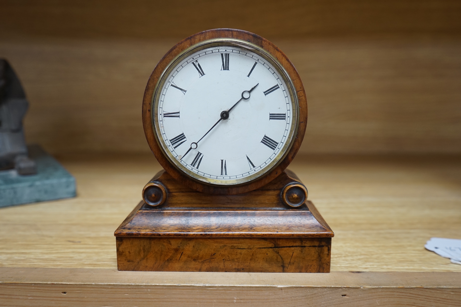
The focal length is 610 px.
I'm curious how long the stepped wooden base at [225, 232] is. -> 191 mm
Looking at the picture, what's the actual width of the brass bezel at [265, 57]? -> 130 mm
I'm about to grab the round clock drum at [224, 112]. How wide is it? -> 144 mm
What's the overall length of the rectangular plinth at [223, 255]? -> 186 mm
